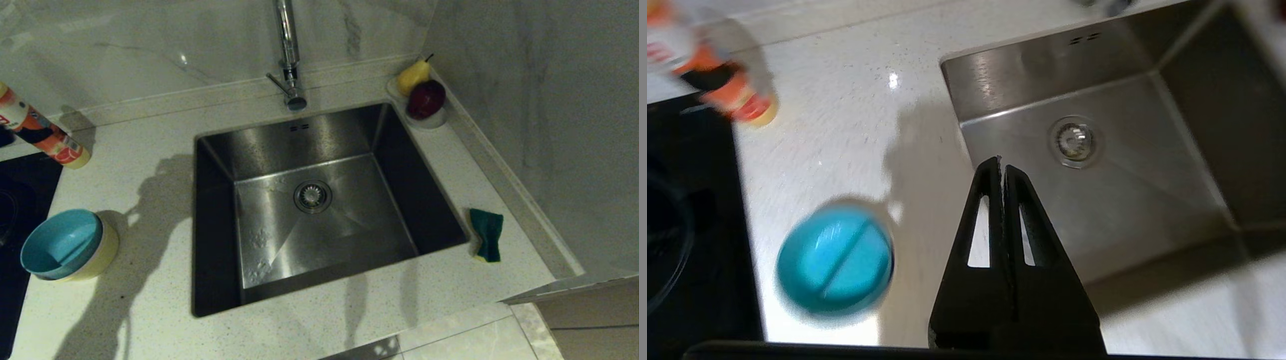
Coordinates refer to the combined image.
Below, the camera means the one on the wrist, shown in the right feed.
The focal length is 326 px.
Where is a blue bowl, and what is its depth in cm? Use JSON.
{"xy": [836, 260], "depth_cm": 38.9}
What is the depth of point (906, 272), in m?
0.399
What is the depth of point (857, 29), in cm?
49.8
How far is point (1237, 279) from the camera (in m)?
0.402
